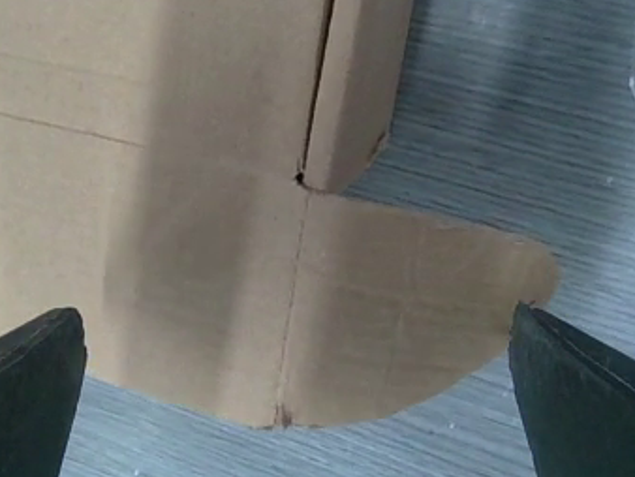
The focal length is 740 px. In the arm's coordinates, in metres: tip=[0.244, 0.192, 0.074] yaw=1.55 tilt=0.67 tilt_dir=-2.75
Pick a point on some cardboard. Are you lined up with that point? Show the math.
Cardboard: at (57, 36)
Where the gripper would land if it went straight down: (289, 320)
Error right in the image ≈ -0.042 m
Error up in the image ≈ 0.056 m
Image right, in the arm's axes = (cos(yaw), sin(yaw)) = (cos(1.55), sin(1.55)) = (0.021, 1.000)
Image up, in the arm's axes = (-sin(yaw), cos(yaw)) = (-1.000, 0.021)
Move = error right × image right + error up × image up = -0.042 × (0.021, 1.000) + 0.056 × (-1.000, 0.021) = (-0.057, -0.041) m
New position = tip + move = (0.244, 0.192) + (-0.057, -0.041) = (0.187, 0.151) m
Length of the move = √((-0.057)² + (-0.041)²) = 0.070 m
Lined up (within 0.02 m)? 0.070 ≥ 0.02, so no
